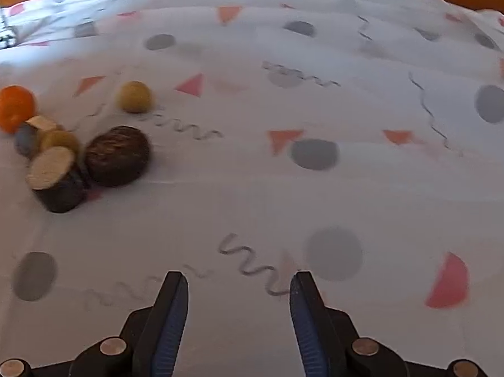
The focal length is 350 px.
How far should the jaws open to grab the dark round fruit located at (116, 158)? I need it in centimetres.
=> 4.2
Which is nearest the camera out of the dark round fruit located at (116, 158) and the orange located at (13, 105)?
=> dark round fruit
